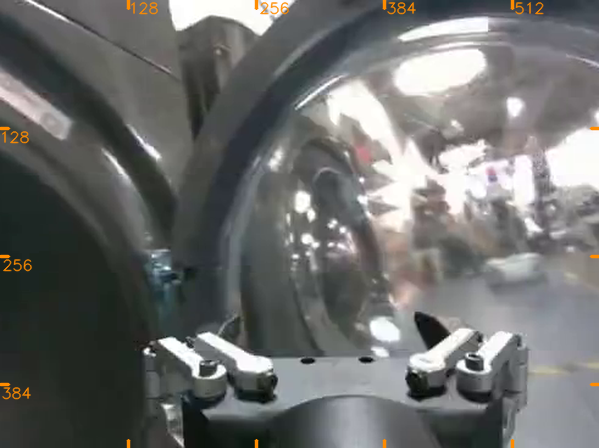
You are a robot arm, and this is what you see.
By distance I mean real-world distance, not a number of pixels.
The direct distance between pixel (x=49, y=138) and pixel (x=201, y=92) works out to 297 millimeters.
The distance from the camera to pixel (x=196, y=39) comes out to 634 millimeters.
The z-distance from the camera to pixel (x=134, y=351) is 380 millimeters.
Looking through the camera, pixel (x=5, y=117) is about 333 millimeters away.
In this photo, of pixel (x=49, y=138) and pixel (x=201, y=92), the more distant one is pixel (x=201, y=92).
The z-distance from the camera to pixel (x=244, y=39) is 669 millimeters.
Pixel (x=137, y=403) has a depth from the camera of 371 millimeters.
